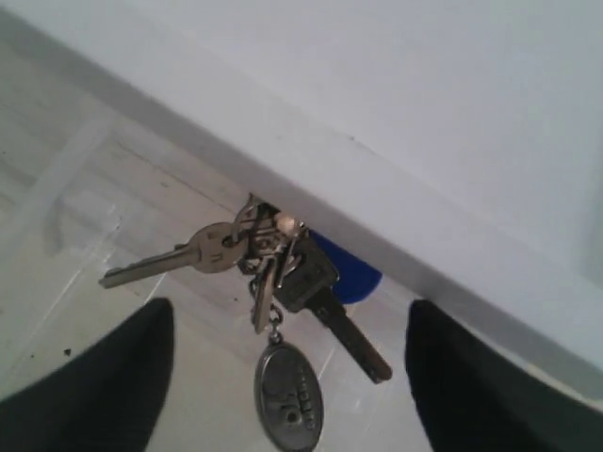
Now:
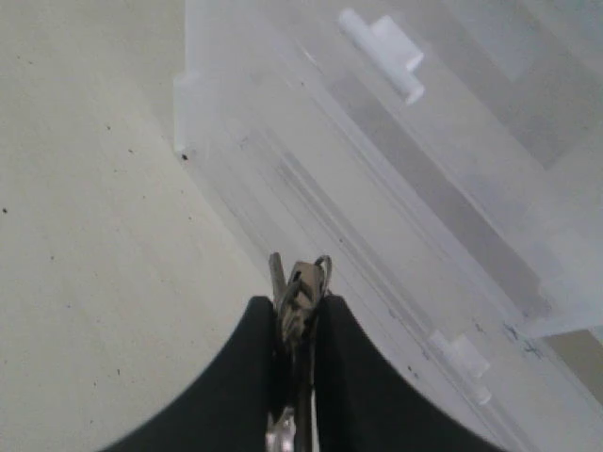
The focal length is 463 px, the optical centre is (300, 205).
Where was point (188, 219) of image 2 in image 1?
out of view
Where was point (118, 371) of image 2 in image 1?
out of view
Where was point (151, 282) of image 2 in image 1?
out of view
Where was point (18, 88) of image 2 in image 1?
out of view
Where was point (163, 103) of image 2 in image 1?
out of view
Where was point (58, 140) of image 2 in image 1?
out of view
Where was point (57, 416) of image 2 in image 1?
out of view
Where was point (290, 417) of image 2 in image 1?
moved
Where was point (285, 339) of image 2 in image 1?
moved
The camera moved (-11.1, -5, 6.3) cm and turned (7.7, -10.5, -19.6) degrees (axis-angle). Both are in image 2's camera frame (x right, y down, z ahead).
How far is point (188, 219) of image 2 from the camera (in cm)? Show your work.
In image 1: out of view, so can't triangulate
Depth by eye ~ 27.3 cm
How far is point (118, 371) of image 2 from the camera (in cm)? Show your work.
In image 1: out of view, so can't triangulate
Depth by eye ~ 23.4 cm
